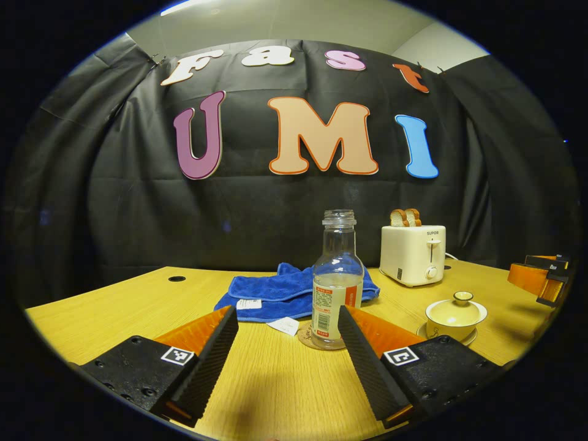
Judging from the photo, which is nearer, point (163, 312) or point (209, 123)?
point (163, 312)

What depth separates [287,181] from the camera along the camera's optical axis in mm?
571

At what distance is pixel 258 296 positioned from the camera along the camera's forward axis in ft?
1.163

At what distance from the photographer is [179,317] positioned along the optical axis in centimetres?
25.4

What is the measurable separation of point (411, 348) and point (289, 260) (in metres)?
0.533

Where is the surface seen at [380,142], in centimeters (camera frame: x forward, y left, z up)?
(57.4, -29.4, 30.3)

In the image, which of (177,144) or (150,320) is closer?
(150,320)

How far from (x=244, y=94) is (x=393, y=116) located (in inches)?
21.87

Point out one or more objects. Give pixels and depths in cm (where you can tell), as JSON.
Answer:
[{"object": "water bottle", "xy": [336, 282]}, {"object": "table", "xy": [106, 301]}, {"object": "round coaster", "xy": [307, 341], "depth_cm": 21.1}, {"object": "teacup", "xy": [456, 313]}, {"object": "small saucer", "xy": [468, 338]}]

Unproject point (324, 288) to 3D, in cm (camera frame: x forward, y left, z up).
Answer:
(19.2, -3.3, -8.0)

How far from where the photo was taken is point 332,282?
0.191m

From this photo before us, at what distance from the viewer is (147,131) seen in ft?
1.798

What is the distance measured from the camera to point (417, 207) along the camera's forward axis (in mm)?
573

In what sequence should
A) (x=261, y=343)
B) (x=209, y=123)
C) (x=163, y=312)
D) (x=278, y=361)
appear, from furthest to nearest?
(x=209, y=123) → (x=163, y=312) → (x=261, y=343) → (x=278, y=361)

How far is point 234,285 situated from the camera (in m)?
0.407

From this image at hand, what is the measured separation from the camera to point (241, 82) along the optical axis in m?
0.546

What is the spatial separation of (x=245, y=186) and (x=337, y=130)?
361mm

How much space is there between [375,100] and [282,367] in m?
0.883
